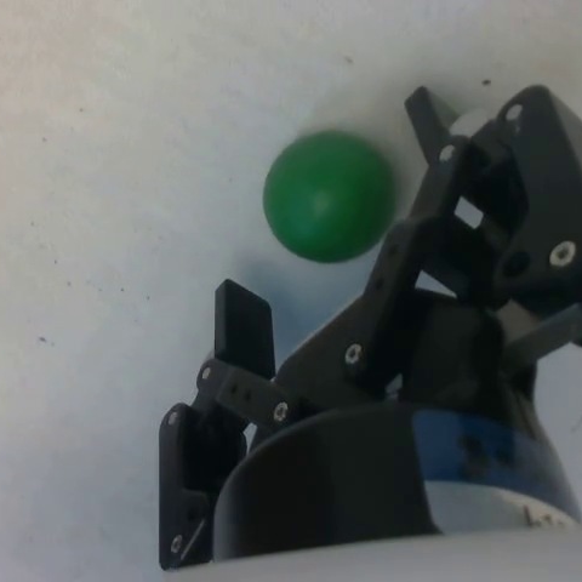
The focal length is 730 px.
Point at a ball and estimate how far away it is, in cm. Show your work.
Pixel: (329, 197)
Edge pixels: (329, 130), (329, 263)
Size in the image = 263 - 130 = 133 px
True size ≈ 4.3 cm
Depth = focal length * true size / size in the image = 730 * 4.3 / 133 = 23.6 cm
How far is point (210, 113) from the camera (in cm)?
25.3
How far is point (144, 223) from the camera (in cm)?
28.3
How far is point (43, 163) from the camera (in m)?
0.268
